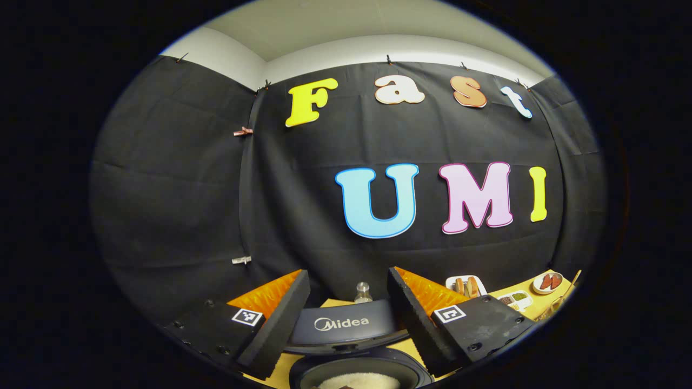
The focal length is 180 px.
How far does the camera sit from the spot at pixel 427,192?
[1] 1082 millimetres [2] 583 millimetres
[2]

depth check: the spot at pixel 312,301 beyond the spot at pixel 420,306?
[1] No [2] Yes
[2]

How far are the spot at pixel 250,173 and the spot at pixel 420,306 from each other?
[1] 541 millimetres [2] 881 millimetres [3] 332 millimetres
[2]

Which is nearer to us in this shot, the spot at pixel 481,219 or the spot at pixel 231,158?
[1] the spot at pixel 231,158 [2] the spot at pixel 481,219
[2]

